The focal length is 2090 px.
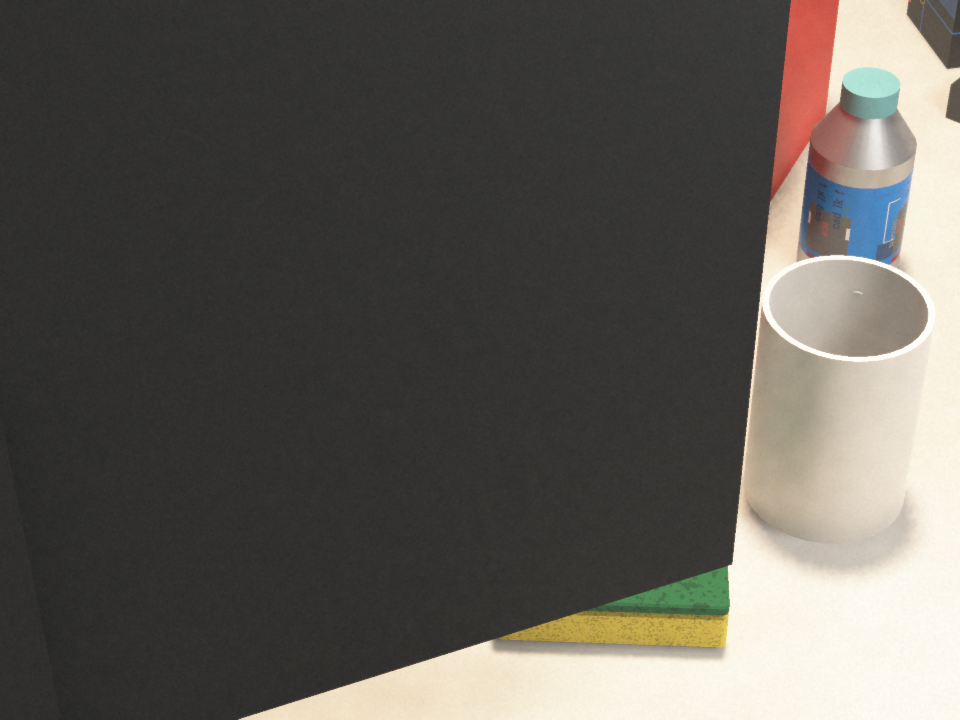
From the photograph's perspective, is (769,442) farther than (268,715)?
Yes

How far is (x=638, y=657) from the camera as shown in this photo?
936mm

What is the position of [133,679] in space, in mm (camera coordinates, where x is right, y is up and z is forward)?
(-127, -117, 763)

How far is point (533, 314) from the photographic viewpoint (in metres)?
0.73

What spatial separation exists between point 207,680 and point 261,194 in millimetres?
214

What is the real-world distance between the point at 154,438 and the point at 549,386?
0.15 meters

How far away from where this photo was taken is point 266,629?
2.544ft

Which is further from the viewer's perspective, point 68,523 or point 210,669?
point 210,669

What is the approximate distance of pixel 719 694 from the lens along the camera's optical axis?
3.014 feet

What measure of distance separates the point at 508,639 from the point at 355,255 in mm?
307

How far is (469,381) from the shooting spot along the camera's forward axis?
74.0 centimetres

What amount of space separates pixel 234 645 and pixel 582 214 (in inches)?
8.22

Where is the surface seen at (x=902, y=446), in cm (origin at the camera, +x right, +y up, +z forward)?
(19.6, -4.0, 96.7)

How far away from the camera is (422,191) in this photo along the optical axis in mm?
681

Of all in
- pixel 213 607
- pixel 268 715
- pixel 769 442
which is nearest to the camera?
pixel 213 607

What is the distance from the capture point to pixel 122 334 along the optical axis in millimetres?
667

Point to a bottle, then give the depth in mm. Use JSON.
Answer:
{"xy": [859, 173], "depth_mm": 1089}

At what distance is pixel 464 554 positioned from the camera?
2.604 feet
